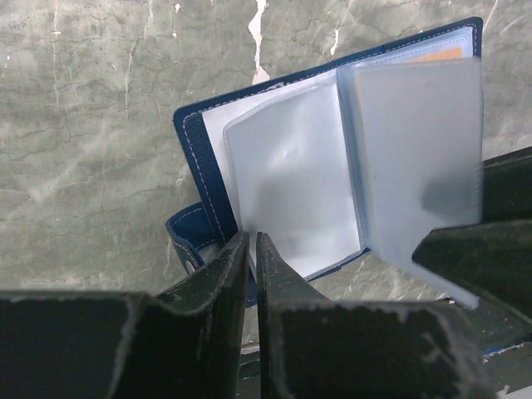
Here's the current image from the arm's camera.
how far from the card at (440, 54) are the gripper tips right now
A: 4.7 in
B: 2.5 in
A
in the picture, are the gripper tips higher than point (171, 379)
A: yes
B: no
A
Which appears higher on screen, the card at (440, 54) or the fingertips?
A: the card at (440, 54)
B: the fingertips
A
